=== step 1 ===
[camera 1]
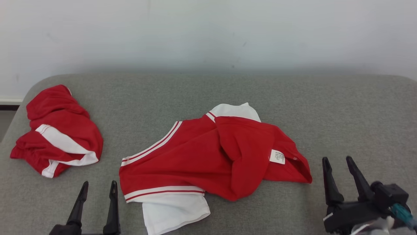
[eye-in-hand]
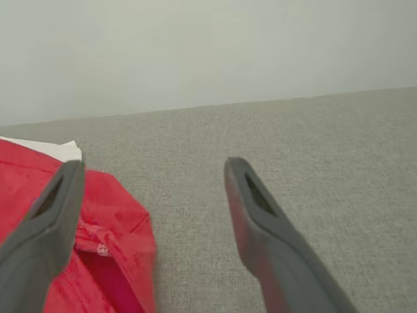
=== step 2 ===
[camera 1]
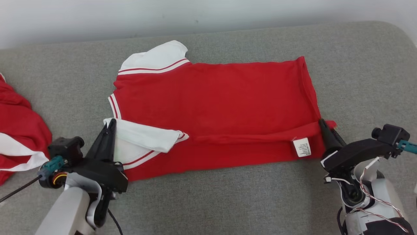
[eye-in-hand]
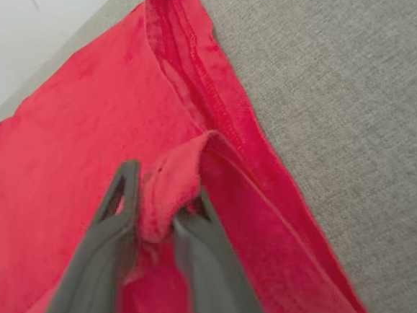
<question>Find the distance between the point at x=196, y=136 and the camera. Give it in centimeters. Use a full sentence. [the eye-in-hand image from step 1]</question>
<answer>The point at x=196, y=136 is at a depth of 35.2cm.</answer>
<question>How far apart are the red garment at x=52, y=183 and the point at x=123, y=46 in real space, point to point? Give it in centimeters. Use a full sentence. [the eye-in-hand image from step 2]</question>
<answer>Between the red garment at x=52, y=183 and the point at x=123, y=46, the distance is 10.3cm.</answer>
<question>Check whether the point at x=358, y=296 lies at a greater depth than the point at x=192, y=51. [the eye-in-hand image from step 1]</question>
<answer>No.</answer>
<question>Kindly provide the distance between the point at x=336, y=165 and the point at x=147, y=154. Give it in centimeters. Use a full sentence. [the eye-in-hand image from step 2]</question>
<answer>The 3D distance between the point at x=336, y=165 and the point at x=147, y=154 comes to 8.8cm.</answer>
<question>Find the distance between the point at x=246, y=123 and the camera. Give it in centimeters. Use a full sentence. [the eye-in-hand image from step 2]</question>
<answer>In camera coordinates, the point at x=246, y=123 has a depth of 15.7cm.</answer>
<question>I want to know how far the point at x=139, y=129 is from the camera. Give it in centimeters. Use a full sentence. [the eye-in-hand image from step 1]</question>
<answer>The distance from the camera to the point at x=139, y=129 is 37.8cm.</answer>
